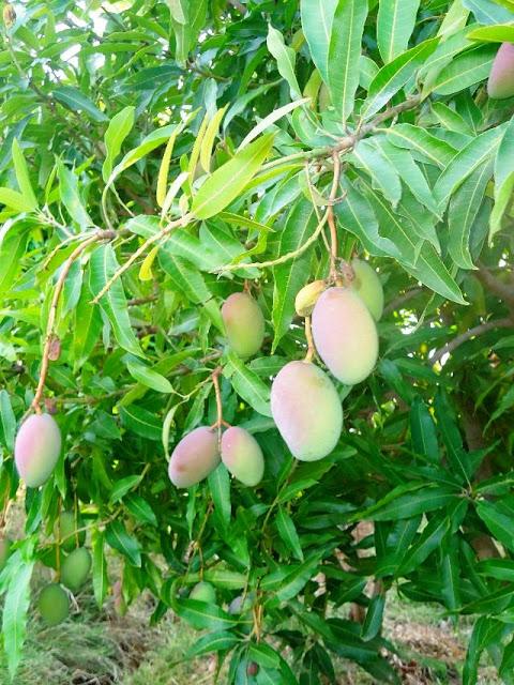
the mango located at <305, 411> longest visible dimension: 0.1 meters.
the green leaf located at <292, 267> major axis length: 0.2 meters.
